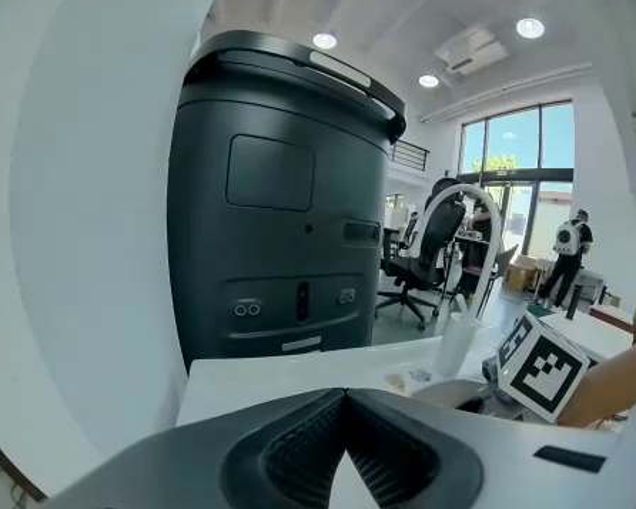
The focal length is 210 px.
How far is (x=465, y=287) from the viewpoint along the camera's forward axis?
2.238 meters

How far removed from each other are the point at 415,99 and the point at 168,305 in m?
7.521

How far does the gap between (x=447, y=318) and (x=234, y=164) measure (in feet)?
6.627

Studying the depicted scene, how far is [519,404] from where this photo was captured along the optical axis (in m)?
0.105

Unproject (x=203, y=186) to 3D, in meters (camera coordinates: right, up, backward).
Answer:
(-0.191, 0.116, -0.340)

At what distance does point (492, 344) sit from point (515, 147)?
5913 mm

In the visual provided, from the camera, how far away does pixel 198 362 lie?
0.289 metres

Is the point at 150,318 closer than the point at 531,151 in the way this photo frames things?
Yes

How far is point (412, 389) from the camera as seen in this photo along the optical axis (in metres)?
0.289

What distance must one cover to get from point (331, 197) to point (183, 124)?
30.6 centimetres

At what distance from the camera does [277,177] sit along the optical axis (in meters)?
0.383

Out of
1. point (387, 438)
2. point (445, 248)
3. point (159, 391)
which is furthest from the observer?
point (445, 248)

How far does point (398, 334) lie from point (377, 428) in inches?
61.27

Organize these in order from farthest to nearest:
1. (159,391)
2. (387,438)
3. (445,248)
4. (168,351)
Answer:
(445,248) → (168,351) → (159,391) → (387,438)

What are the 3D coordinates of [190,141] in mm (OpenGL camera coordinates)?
(-216, 192, -326)

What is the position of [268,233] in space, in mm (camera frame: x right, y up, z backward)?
(-90, 40, -396)

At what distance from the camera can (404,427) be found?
0.054m

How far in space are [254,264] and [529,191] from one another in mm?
5715

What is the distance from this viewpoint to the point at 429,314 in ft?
5.709

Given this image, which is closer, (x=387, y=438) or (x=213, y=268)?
(x=387, y=438)

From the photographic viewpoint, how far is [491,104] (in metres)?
3.884

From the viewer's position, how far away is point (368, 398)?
82mm
